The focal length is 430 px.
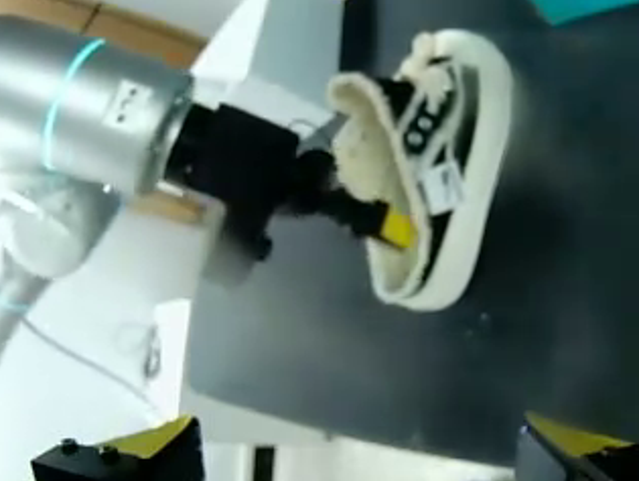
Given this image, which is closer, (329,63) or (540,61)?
(540,61)

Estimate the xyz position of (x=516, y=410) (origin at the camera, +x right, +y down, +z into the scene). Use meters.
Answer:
(0.136, 0.119, 0.262)

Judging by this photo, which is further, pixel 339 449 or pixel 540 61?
pixel 339 449

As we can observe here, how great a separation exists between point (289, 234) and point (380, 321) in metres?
0.23

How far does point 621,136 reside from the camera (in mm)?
247

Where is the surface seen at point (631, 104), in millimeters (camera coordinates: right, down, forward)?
(225, -106, 243)

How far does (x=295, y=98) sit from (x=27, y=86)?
14.78 inches

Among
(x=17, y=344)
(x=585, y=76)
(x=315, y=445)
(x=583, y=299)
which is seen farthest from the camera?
(x=315, y=445)

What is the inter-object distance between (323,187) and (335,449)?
1.43m

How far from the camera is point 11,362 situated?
3.970ft

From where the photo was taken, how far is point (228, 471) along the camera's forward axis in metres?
1.66

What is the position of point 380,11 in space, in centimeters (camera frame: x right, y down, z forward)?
(8.2, -34.4, 57.4)

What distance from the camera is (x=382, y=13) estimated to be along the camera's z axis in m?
0.57

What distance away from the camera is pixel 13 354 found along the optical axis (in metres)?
1.22

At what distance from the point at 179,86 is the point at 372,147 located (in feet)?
0.56

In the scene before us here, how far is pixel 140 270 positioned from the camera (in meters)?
1.56

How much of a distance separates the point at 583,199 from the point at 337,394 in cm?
29.8

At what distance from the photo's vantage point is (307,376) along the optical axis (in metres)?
0.47

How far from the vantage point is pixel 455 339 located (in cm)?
32.4

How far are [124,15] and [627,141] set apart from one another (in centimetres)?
190.2

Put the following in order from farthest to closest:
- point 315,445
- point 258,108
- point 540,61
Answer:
point 315,445, point 258,108, point 540,61

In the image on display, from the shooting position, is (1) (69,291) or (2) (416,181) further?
(1) (69,291)

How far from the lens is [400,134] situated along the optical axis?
293mm
